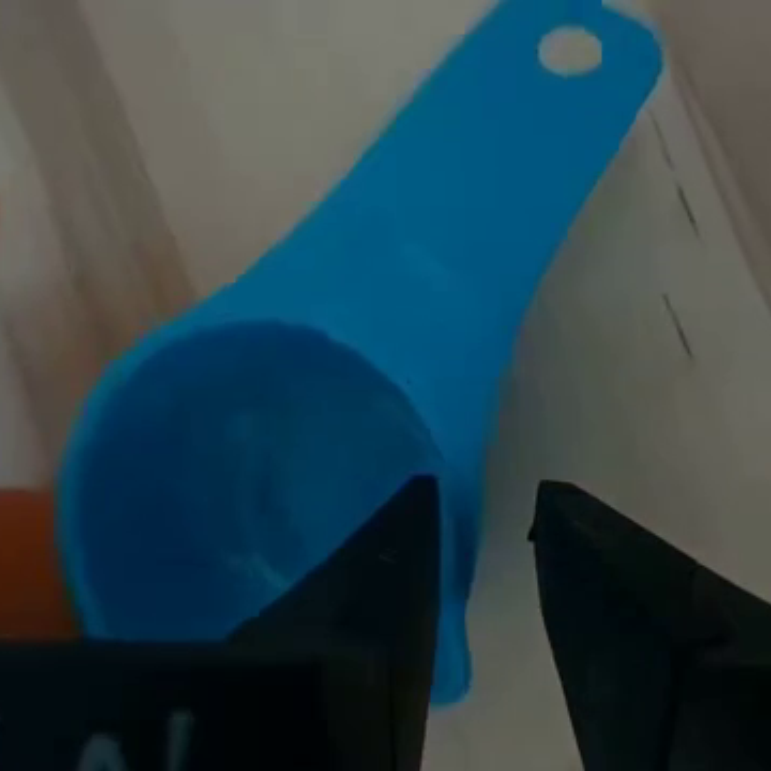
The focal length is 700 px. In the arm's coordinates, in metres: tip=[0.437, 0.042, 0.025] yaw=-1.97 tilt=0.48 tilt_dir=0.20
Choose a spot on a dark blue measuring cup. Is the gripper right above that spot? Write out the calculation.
Dark blue measuring cup: pixel (309, 395)
Going straight down, the gripper lands at: (531, 494)
Gap right in the image ~ -0.040 m
Gap up in the image ~ 0.019 m
Image right, in the arm's axes = (cos(yaw), sin(yaw)) = (cos(-1.97), sin(-1.97)) = (-0.389, -0.921)
Image up, in the arm's axes = (-sin(yaw), cos(yaw)) = (0.921, -0.389)
Move = gap right * image right + gap up * image up = -0.040 * (-0.389, -0.921) + 0.019 * (0.921, -0.389) = (0.033, 0.029) m
New position = tip + move = (0.437, 0.042) + (0.033, 0.029) = (0.470, 0.071) m
Length of the move = sqrt(0.033**2 + 0.029**2) = 0.044 m
Lined up (within 0.02 m)? 0.044 >= 0.02, so no
